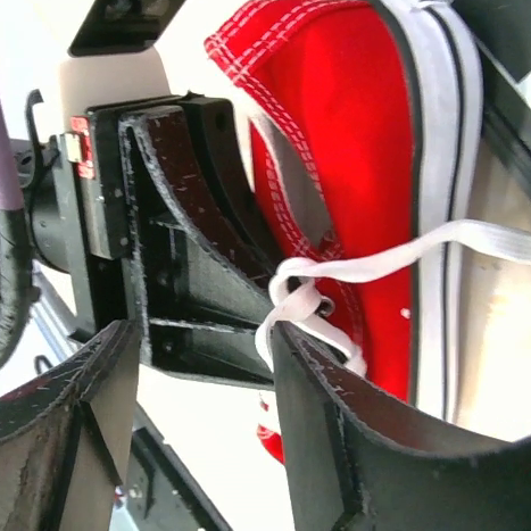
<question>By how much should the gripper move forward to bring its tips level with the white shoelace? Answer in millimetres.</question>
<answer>29mm</answer>
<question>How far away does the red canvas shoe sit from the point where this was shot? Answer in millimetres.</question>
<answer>142mm</answer>
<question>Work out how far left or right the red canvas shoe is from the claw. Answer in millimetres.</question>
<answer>44mm right</answer>
